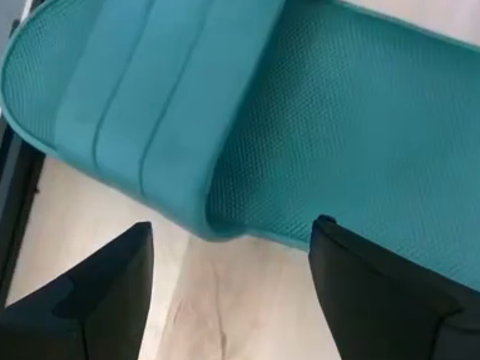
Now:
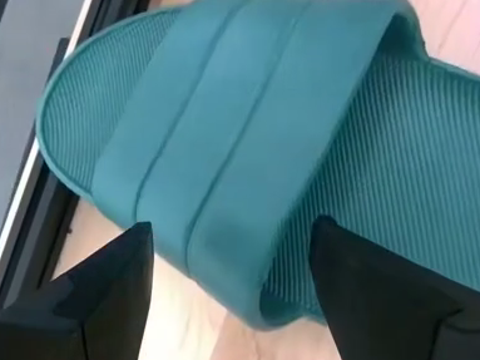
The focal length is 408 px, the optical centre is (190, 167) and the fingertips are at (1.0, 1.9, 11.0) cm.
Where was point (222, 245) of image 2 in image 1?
[170, 167]
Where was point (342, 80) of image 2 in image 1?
[261, 19]
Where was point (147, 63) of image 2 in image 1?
[95, 21]
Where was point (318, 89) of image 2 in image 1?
[242, 29]
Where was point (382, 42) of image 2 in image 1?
out of view
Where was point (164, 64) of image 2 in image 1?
[111, 20]
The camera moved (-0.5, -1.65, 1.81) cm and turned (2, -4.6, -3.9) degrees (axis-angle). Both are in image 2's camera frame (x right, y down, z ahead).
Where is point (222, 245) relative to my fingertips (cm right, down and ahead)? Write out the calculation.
Match in image 1: (170, 167)
Lens distortion: small
With the camera's turn undone = (170, 167) rotated by (-2, 4.6, 3.9) degrees = (202, 181)
Parallax in y = 181 − 245 = -64 px
Pixels from centre = 181 − 167 = 14 px
Depth = (focal length × move down − pixels from centre × move ahead) ÷ parallax = (408 × (-1.65) − 14 × 1.81) ÷ (-64) = (-673.2 − 25.34) ÷ (-64) = -698.54 ÷ (-64) = 10.9 cm
Right of the camera = (x − centre x) × depth ÷ focal length = (222 − 190) × 10.9 ÷ 408 = 0.9 cm
Down from the camera = (y − centre y) × depth ÷ focal length = (245 − 167) × 10.9 ÷ 408 = 2.1 cm
Offset = (right, down, depth) − fingertips = (0.9, 2.1, 10.9) − (1.0, 1.9, 11.0) = (-0.1, 0.2, -0.1) cm
Between the fingers? yes
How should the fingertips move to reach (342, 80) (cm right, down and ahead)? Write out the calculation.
Match in image 1: (261, 19)
Lens distortion: small
With the camera's turn undone = (261, 19) rotated by (-2, 4.6, 3.9) degrees = (304, 39)
Parallax in y = 39 − 80 = -41 px
Pixels from centre = 39 − 167 = -128 px
Depth = (focal length × move down − pixels from centre × move ahead) ÷ parallax = (408 × (-1.65) − (-128) × 1.81) ÷ (-41) = (-673.2 − (-231.68)) ÷ (-41) = -441.52 ÷ (-41) = 10.8 cm
Right of the camera = (x − centre x) × depth ÷ focal length = (342 − 190) × 10.8 ÷ 408 = 4.0 cm
Down from the camera = (y − centre y) × depth ÷ focal length = (80 − 167) × 10.8 ÷ 408 = -2.3 cm
Offset = (right, down, depth) − fingertips = (4.0, -2.3, 10.8) − (1.0, 1.9, 11.0) = (3.0, -4.2, -0.2) cm
Between the fingers? no
